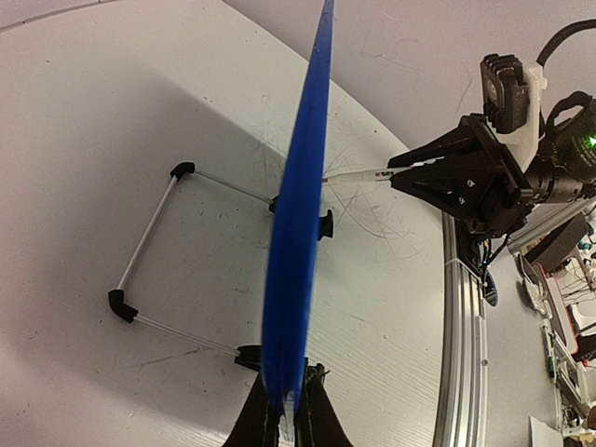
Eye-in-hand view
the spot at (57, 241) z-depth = 7.5 inches
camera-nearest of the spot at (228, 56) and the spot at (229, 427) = the spot at (229, 427)
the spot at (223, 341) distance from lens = 8.9 inches
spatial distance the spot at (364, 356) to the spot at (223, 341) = 5.9 inches
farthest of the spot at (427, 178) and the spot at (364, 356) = the spot at (364, 356)
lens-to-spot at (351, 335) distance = 11.8 inches
